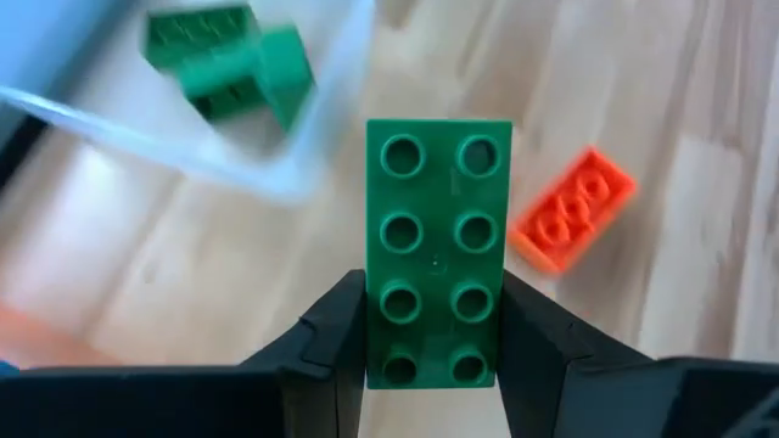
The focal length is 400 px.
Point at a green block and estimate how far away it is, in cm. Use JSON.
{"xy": [436, 159], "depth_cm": 8.2}
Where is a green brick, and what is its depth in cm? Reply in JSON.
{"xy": [285, 77], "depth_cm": 17.3}
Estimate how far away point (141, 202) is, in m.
0.229
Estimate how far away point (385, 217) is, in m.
0.084
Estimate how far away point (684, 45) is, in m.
0.244
